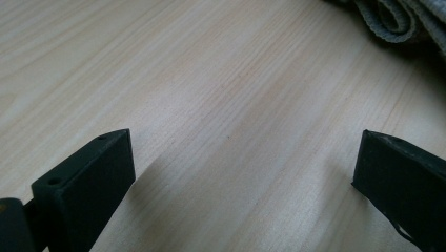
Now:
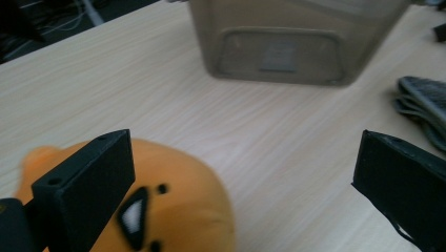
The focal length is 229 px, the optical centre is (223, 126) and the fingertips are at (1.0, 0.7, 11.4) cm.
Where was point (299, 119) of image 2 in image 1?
[147, 32]
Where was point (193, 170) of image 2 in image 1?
out of view
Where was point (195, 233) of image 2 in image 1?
out of view
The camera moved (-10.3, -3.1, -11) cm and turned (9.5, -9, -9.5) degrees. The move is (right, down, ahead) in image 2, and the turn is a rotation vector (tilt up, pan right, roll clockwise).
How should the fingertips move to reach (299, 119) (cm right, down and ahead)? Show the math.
Match in image 1: (147, 32)
Lens distortion: small
Corrected for the turn = (147, 32) rotated by (-9.5, 9, 9.5) degrees = (200, 69)
Parallax in x = 200 - 299 = -99 px
Pixels from centre = 200 - 223 = -23 px
Depth = (focal length * move right - pixels from centre * move ahead) / parallax = (229 * (-10.3) - (-23) * (-11)) / (-99) = (-2358.7 - 253) / (-99) = -2611.7 / (-99) = 26.4 cm
Right of the camera = (x - centre x) * depth / focal length = (299 - 223) * 26.4 / 229 = 8.8 cm
Down from the camera = (y - centre y) * depth / focal length = (119 - 126) * 26.4 / 229 = -0.8 cm
From the fingertips = (right, down, depth) - fingertips = (8.8, -0.8, 26.4) - (1.0, 0.7, 11.4) = (7.8, -1.5, 15.0) cm
Would the fingertips close on that exact spot? no
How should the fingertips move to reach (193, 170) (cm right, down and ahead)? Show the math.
Match in image 1: out of view, so can't triangulate
Depth by eye: about 13.3 cm
Right of the camera = (x - centre x) * depth / focal length = (193 - 223) * 13.3 / 229 = -1.7 cm
Down from the camera = (y - centre y) * depth / focal length = (170 - 126) * 13.3 / 229 = 2.6 cm
From the fingertips = (right, down, depth) - fingertips = (-1.7, 2.6, 13.3) - (1.0, 0.7, 11.4) = (-2.7, 1.9, 1.9) cm
Would the fingertips close on that exact spot? no
